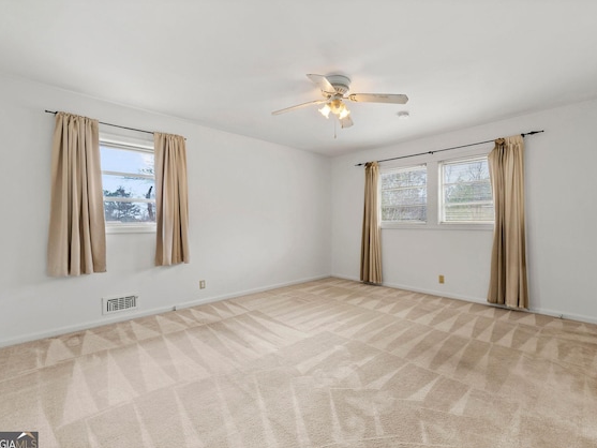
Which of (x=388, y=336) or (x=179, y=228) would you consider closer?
(x=388, y=336)

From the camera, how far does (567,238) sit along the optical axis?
125 inches

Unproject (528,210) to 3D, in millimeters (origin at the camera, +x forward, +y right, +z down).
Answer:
(3458, 3057, -180)

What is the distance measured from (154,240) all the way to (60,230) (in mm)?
948

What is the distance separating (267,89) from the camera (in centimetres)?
292

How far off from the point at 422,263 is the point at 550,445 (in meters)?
3.28

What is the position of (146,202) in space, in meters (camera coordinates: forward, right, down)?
(3.69, -1.97, -0.29)

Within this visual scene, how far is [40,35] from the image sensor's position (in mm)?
2197

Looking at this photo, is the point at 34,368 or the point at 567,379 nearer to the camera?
the point at 567,379

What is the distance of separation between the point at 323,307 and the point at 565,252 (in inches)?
123

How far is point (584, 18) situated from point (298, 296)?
166 inches

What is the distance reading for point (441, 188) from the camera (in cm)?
435

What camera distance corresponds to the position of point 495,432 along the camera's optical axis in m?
1.49

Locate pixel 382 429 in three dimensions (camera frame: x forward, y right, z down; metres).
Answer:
(1.55, 0.49, 1.18)

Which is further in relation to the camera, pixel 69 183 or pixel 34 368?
pixel 69 183

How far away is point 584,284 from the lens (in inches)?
121

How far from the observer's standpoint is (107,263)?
336 centimetres

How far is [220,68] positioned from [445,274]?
164 inches

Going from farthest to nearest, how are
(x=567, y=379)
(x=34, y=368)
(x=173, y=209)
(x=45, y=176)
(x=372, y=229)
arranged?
(x=372, y=229) > (x=173, y=209) > (x=45, y=176) > (x=34, y=368) > (x=567, y=379)

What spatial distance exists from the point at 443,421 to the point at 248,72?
122 inches

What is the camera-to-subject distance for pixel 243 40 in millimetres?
2153

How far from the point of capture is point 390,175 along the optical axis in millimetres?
5090

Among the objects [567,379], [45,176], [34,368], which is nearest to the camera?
[567,379]
